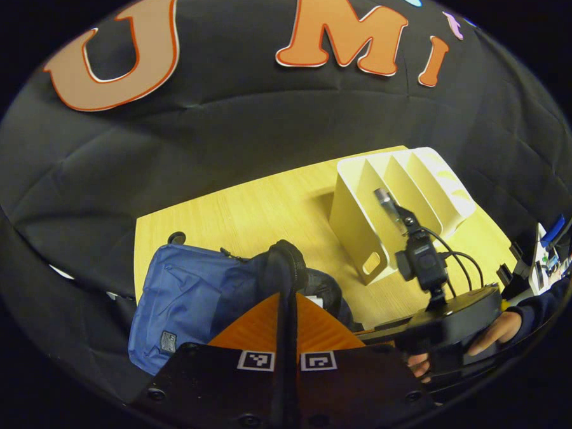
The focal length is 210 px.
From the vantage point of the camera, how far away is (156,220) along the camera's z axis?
0.530 metres

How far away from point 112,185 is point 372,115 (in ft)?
2.535

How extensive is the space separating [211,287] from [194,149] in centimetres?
34.9

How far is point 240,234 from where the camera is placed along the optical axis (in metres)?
0.504

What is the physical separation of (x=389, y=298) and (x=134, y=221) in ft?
2.468

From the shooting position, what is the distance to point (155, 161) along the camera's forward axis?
39.9 cm

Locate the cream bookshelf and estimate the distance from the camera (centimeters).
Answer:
(351, 215), 39.2 centimeters

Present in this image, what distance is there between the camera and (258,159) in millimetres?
544

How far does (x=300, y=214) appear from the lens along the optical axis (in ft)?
1.795

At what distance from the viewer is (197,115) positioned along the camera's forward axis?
34.7cm

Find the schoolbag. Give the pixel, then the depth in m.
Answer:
(188,299), 0.286 m

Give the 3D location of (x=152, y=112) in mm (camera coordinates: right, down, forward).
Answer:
(-263, -231, 290)

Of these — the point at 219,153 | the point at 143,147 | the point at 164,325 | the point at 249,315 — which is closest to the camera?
the point at 249,315

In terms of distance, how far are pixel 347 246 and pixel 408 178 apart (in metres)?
0.234

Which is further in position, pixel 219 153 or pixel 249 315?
pixel 219 153

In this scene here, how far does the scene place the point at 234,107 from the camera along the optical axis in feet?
1.199

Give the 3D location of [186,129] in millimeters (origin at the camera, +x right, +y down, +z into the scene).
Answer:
(-214, -209, 366)

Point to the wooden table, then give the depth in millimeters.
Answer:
[251, 210], 556 millimeters

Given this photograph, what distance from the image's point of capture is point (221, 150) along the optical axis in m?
0.464

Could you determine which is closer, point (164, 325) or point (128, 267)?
point (164, 325)
